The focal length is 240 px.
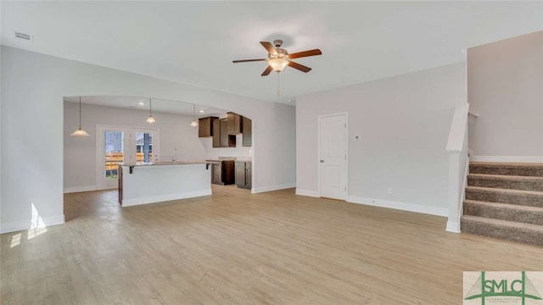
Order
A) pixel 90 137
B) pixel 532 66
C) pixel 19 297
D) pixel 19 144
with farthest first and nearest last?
1. pixel 90 137
2. pixel 532 66
3. pixel 19 144
4. pixel 19 297

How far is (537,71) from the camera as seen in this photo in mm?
4484

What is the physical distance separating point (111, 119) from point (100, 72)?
13.5 ft

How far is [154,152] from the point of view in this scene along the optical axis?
885cm

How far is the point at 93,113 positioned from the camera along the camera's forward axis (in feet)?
24.9

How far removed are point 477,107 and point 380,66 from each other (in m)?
2.47

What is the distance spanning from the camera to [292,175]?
819 centimetres

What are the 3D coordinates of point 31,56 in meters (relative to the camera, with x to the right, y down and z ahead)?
(-3.80, -1.53, 3.83)

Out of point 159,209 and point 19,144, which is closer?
point 19,144

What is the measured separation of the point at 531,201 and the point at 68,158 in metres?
10.5

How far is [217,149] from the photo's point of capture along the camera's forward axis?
32.4ft

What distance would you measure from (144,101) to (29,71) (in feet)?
10.0

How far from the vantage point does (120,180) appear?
18.7 feet

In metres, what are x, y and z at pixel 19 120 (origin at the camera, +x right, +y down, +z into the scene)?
(-3.90, -0.49, 3.73)

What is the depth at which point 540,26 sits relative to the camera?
3070 millimetres

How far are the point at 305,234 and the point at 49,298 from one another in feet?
9.24

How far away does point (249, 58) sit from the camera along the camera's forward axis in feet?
13.2

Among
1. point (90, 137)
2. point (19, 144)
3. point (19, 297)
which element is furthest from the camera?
point (90, 137)

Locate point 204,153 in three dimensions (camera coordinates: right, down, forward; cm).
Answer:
(-287, 5, 1025)

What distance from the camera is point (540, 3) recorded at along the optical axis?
8.46 feet

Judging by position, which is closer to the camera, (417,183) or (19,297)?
(19,297)

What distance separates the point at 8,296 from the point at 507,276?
4.51m

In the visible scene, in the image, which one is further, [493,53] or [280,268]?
[493,53]
